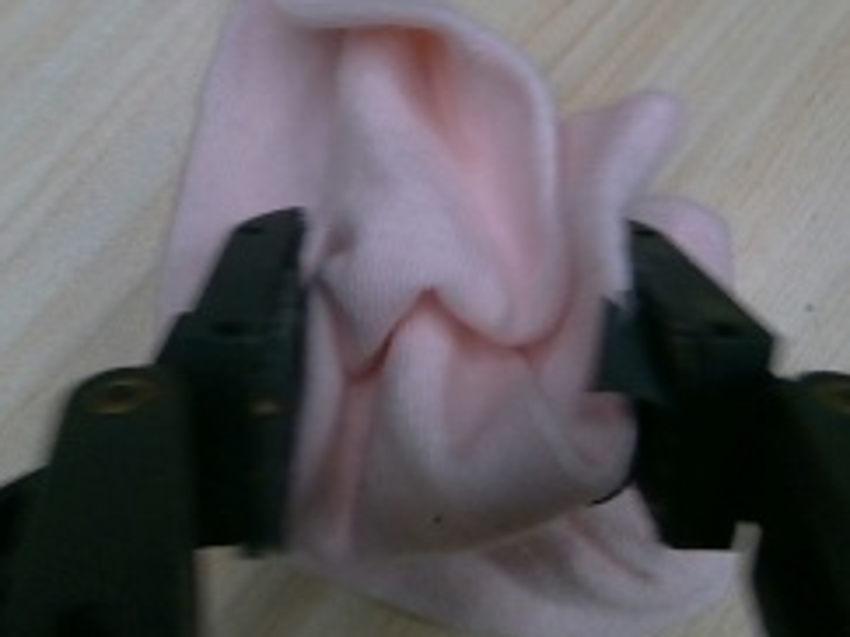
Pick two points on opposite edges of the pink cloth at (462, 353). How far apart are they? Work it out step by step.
True size ≈ 7.2 cm
Edges: (406, 608), (527, 61)
Apparent size = √((527 - 406)² + (608 - 61)²) = 560 px
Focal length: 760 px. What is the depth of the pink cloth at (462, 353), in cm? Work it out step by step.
Depth = focal length · true size / apparent size = 760 · 7.2 / 560 = 9.8 cm
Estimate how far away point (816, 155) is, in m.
0.132
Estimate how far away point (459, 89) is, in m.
0.097
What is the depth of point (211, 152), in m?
0.116
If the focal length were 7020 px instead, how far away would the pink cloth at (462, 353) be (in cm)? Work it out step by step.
Depth = focal length · true size / apparent size = 7020 · 7.2 / 560 = 90.3 cm
